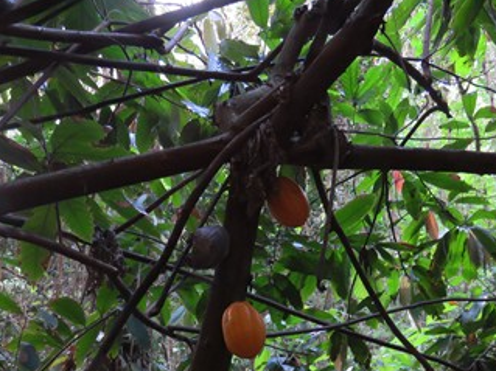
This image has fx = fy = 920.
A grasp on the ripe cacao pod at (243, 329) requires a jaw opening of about 0.09 meters.
